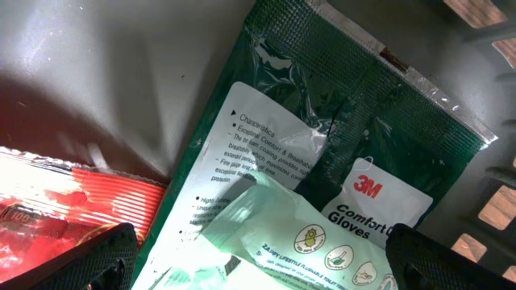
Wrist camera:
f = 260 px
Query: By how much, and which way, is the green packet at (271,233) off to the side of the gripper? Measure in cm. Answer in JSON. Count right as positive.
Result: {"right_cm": 0.5}
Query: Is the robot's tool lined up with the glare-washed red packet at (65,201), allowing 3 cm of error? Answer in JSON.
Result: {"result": false}
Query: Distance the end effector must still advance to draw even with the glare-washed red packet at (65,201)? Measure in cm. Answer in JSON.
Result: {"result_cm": 1.1}
